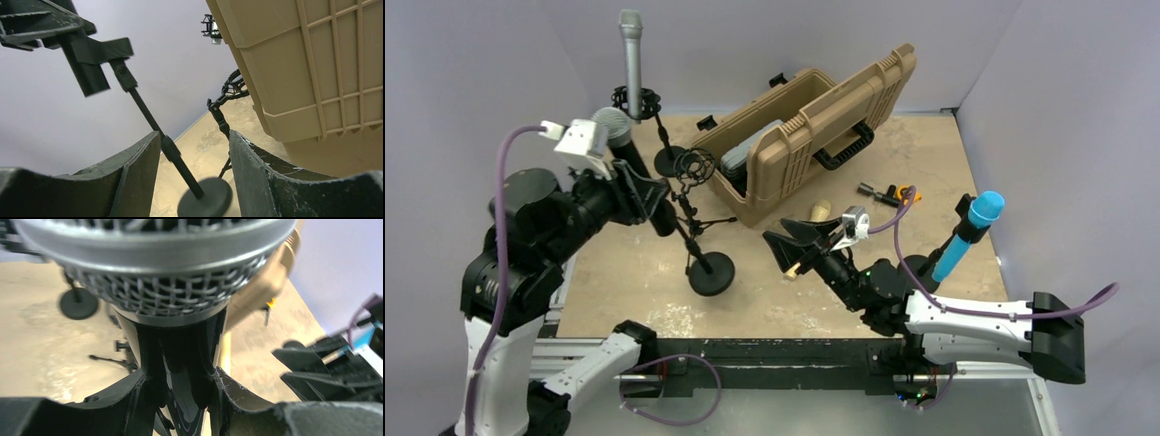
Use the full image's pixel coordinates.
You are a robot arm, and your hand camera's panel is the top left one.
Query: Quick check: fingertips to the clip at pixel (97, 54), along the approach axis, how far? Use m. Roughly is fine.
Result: 0.14
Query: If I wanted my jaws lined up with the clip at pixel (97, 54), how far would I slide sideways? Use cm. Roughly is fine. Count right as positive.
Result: -12
